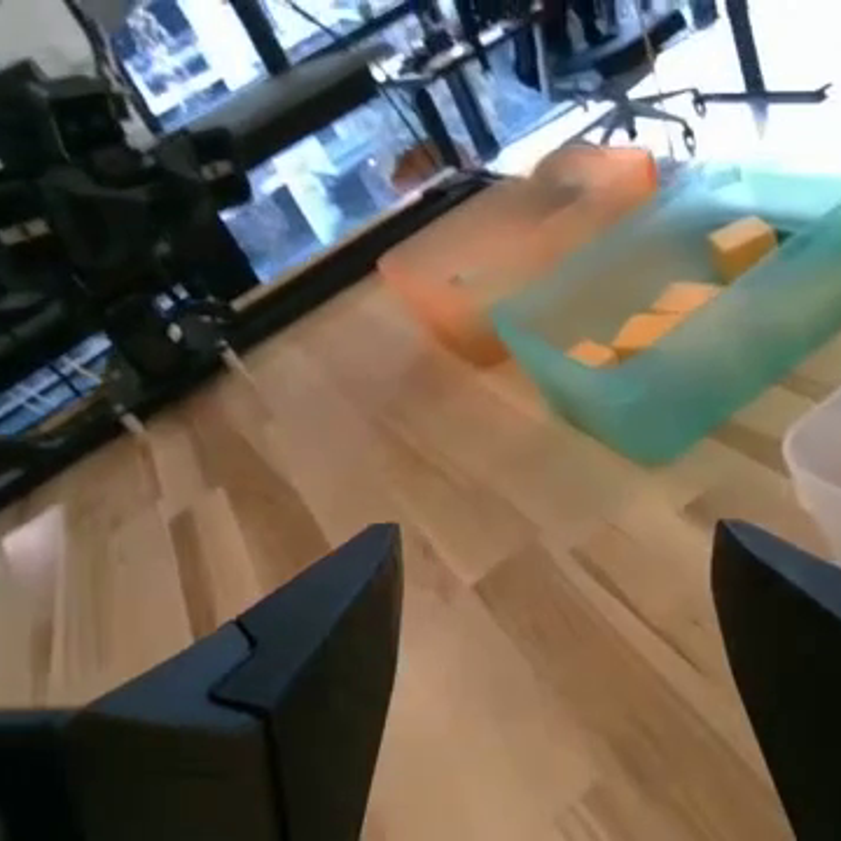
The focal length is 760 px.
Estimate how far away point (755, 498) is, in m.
0.328
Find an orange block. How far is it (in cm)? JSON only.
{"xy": [741, 241], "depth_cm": 43.9}
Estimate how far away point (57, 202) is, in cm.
49.9
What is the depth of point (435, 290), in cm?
56.4
